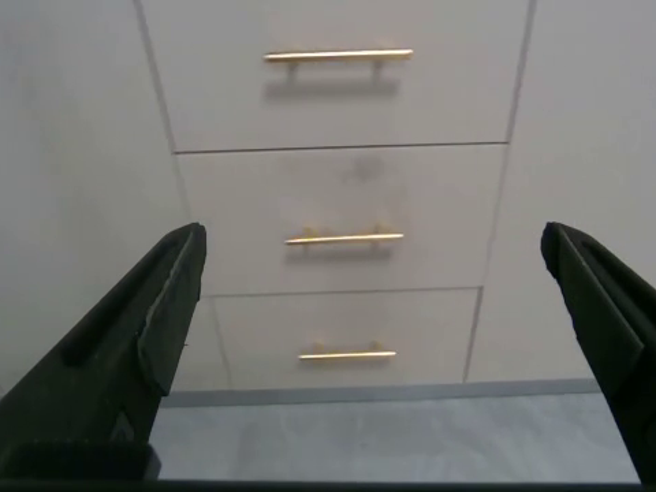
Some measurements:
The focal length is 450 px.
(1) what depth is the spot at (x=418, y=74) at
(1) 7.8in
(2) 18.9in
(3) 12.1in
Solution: 2
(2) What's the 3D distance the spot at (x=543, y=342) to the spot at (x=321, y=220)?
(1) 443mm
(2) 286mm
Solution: 1
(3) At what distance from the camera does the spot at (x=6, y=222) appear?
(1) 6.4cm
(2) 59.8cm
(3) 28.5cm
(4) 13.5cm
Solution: 2
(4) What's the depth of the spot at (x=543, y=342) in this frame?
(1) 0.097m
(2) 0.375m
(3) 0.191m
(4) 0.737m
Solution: 4
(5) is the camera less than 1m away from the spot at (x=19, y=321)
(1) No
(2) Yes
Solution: 2
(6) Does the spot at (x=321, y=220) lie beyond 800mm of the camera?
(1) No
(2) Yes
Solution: 1
